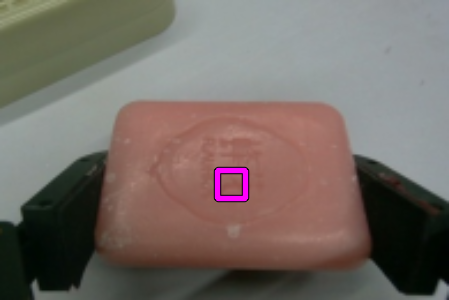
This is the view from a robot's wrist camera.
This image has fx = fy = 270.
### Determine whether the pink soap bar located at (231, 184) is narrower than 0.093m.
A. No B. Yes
B

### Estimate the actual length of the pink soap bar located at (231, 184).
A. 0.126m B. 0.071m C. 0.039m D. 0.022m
B

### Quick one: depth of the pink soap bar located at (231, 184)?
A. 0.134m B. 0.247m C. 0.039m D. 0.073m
D

